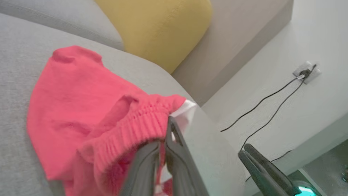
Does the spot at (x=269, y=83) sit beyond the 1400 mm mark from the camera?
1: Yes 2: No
2
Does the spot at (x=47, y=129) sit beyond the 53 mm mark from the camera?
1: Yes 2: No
1
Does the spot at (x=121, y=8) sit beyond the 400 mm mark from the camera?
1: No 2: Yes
2
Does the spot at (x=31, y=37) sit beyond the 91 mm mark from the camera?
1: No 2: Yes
2
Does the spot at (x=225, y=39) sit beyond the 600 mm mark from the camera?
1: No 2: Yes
2
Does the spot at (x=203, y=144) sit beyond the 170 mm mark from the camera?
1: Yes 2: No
1
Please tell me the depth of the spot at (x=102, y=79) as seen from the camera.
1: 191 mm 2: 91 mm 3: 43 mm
1
